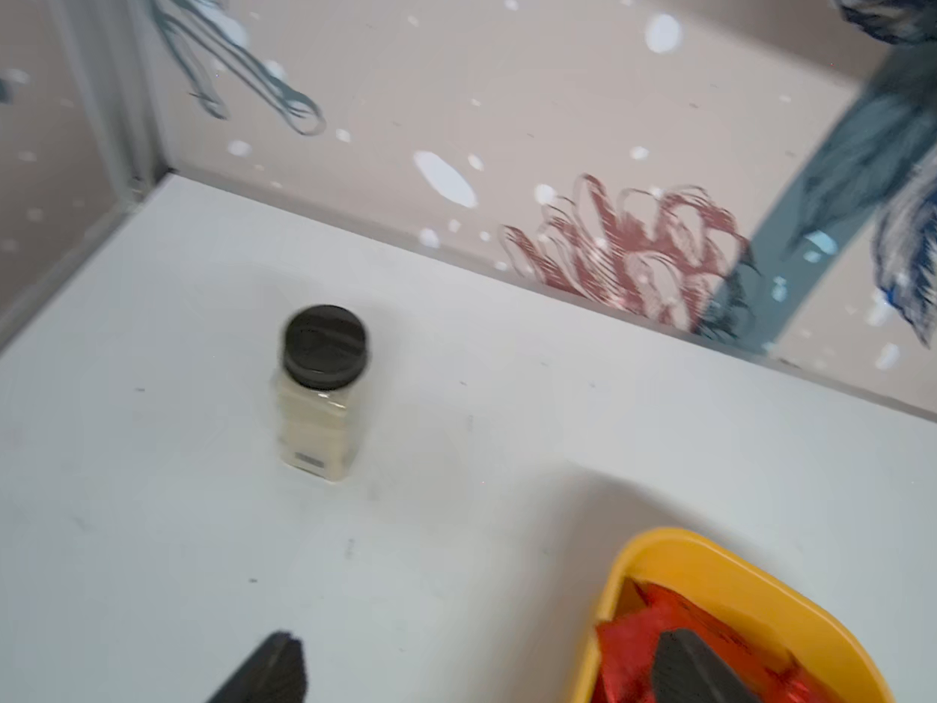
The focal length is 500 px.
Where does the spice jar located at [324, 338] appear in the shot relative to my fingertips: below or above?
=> above
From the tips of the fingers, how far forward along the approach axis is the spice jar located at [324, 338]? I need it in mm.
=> 167 mm
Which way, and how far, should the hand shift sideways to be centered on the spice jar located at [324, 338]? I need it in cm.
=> left by 7.9 cm
